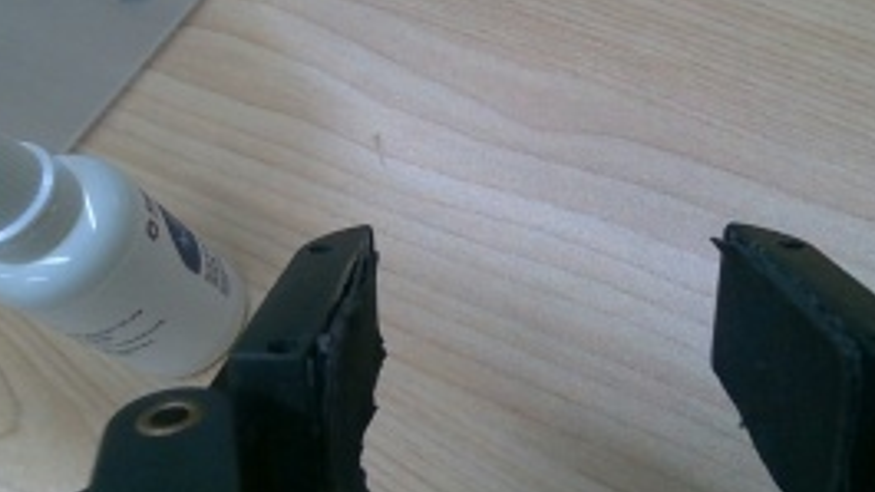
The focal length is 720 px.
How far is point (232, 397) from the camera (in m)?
0.068
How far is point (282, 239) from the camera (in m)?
0.176
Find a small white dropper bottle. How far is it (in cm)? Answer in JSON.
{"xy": [87, 255], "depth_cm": 12.2}
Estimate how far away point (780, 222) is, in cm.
15.8
